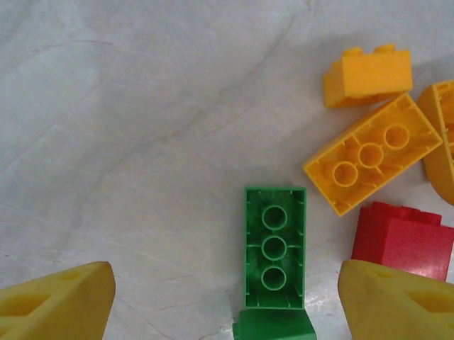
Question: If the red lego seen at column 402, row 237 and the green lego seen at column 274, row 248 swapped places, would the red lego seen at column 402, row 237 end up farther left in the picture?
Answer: yes

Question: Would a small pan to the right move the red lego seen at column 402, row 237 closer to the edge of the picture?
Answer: no

